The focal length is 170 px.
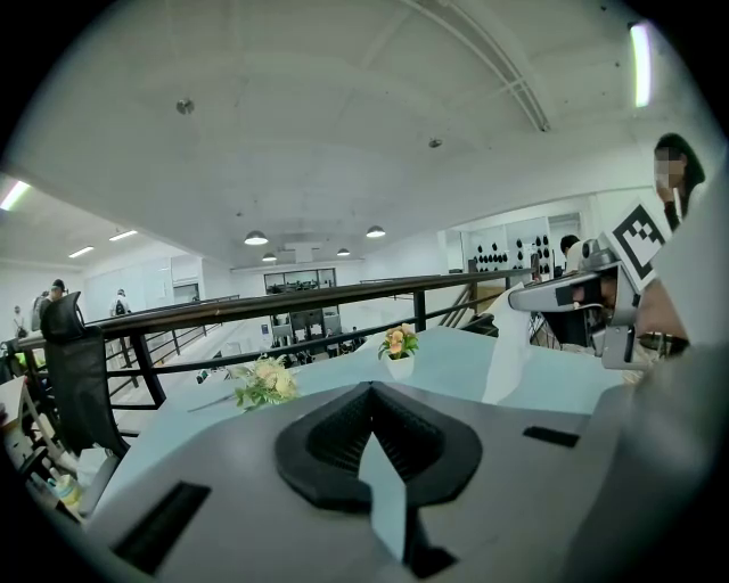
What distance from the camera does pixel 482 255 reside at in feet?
14.803

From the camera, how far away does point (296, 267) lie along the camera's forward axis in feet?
19.943

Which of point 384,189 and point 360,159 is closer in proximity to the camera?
point 360,159

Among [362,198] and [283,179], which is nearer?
[283,179]

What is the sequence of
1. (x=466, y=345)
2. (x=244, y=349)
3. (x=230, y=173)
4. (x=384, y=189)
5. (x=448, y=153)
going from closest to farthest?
(x=466, y=345)
(x=230, y=173)
(x=448, y=153)
(x=384, y=189)
(x=244, y=349)

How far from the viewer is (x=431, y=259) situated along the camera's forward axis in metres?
4.371

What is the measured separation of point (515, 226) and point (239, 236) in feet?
26.439

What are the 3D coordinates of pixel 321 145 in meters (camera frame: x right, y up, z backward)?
(-0.783, 2.567, -2.344)

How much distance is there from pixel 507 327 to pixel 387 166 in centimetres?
405.9

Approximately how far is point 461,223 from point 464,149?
1.539 meters

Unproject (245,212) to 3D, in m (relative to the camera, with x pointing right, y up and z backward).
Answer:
(-3.162, 2.140, -3.659)

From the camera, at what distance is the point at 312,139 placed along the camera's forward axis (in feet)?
7.139

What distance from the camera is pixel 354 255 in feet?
21.353

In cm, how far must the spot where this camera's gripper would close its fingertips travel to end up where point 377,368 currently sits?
44.7

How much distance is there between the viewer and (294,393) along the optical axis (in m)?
0.387

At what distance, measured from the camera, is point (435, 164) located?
307.5 centimetres

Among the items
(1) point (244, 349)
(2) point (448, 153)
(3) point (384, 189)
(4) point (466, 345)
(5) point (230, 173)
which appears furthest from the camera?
(1) point (244, 349)

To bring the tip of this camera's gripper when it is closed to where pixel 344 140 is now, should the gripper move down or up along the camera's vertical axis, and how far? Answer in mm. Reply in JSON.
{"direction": "up", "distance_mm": 2672}

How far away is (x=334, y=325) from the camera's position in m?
7.554

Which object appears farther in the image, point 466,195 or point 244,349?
point 244,349

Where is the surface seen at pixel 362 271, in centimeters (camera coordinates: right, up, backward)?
(-18.4, 90.0, -663.4)

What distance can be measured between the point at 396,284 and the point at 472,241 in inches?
203.44

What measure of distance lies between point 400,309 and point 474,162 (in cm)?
425.1

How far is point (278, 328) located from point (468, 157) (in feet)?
25.866

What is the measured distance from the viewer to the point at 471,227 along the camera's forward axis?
421.4 cm

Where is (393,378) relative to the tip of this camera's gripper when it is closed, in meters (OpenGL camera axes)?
(0.065, -0.182, -0.339)

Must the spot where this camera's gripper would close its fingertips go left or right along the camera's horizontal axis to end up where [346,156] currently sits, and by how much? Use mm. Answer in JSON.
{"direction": "left", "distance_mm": 400}
